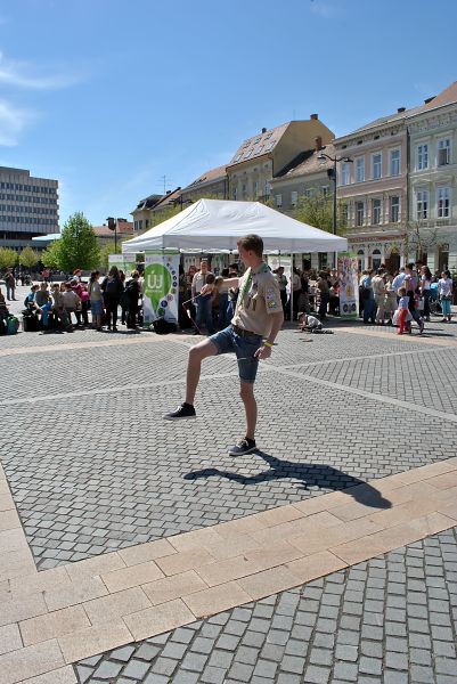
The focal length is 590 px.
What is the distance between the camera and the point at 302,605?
9.39ft

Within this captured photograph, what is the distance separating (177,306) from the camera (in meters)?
15.5

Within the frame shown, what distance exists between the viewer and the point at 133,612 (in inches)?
109

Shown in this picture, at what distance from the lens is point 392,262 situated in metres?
42.9

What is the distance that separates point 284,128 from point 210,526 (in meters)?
59.6

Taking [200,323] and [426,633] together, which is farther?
[200,323]

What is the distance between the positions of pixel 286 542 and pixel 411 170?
4110cm

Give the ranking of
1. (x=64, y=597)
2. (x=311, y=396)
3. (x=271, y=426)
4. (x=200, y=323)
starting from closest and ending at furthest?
(x=64, y=597) → (x=271, y=426) → (x=311, y=396) → (x=200, y=323)

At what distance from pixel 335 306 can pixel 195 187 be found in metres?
58.0

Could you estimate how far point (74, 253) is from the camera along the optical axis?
7862 centimetres

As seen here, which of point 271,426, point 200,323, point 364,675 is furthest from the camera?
point 200,323

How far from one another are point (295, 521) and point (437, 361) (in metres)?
7.06

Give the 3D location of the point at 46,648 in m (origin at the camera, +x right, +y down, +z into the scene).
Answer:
(-0.78, 1.32, 2.53)

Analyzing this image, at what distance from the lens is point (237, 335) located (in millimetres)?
4895

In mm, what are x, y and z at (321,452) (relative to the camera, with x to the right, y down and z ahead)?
(814, 958, 5121)

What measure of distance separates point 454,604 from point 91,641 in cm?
173

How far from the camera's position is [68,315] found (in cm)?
1611

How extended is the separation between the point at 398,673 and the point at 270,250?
52.8ft

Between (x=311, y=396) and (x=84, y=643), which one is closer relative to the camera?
(x=84, y=643)

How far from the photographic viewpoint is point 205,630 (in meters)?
2.66

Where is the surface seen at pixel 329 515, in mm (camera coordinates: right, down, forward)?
(661, 1132, 3828)

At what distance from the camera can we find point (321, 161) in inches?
2053
